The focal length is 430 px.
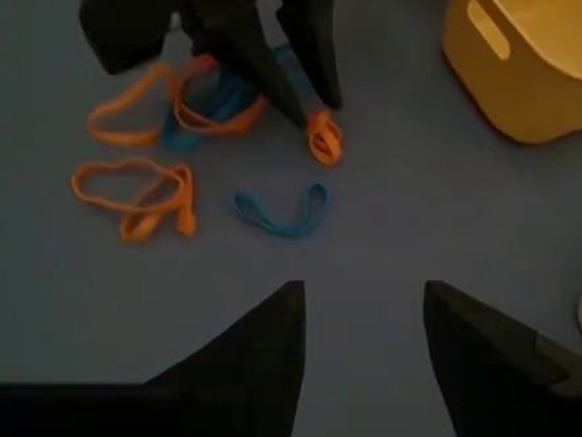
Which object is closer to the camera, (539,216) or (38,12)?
(539,216)

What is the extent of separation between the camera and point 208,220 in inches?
10.31

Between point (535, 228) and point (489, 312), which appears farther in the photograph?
point (535, 228)

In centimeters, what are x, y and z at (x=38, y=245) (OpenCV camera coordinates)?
(-14.4, 1.6, 25.6)

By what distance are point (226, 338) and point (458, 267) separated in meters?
0.206

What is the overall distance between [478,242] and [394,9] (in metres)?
0.209

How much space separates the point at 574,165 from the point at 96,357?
321mm

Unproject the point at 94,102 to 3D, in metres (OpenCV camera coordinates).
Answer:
(-0.133, -0.079, 0.302)

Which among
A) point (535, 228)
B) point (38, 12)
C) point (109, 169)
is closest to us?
point (535, 228)

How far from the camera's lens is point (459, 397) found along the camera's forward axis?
0.265 feet

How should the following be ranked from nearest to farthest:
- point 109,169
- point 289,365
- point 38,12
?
point 289,365
point 109,169
point 38,12

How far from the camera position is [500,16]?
0.232 metres

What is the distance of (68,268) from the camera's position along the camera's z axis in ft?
0.820

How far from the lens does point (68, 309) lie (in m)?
0.240

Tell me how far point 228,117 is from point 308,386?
17.9 centimetres

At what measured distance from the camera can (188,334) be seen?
233 mm

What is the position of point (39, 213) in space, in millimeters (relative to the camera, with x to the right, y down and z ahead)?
(-148, -3, 265)

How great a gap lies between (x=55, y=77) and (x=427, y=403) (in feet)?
1.048

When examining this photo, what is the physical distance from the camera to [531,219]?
25.9cm

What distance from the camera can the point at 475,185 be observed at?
0.270 meters

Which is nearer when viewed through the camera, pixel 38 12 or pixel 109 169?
pixel 109 169

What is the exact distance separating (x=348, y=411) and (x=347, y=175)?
14.0cm

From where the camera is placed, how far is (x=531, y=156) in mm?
280
